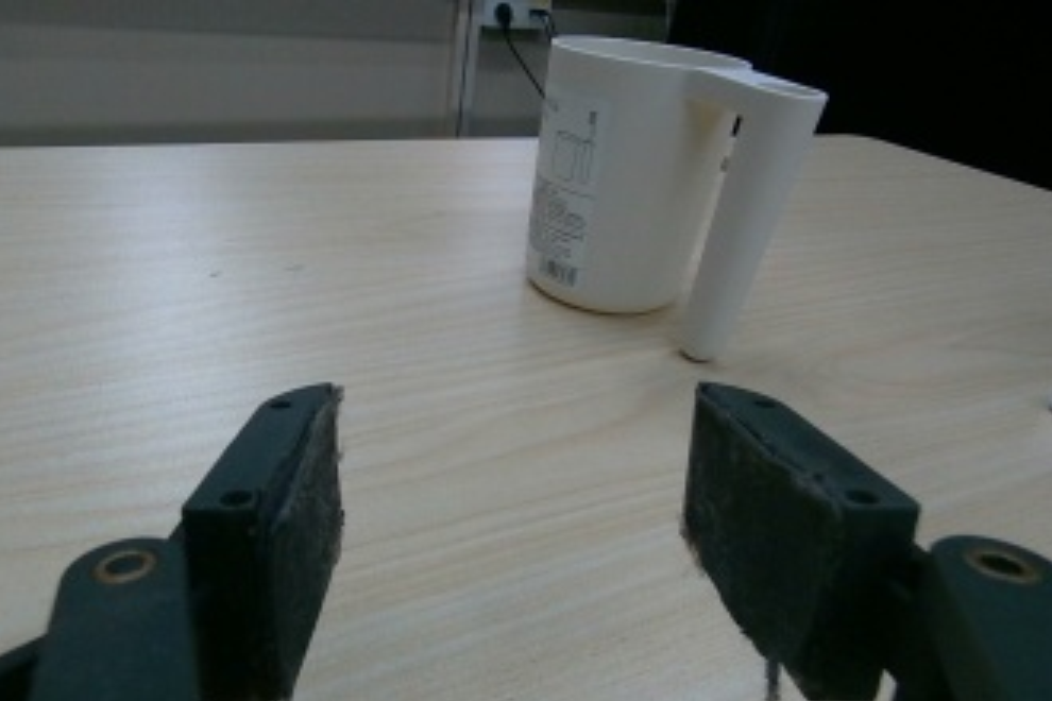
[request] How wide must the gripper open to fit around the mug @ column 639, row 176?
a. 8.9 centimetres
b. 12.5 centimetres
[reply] a. 8.9 centimetres
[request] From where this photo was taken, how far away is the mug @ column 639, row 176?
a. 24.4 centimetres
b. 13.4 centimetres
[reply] a. 24.4 centimetres
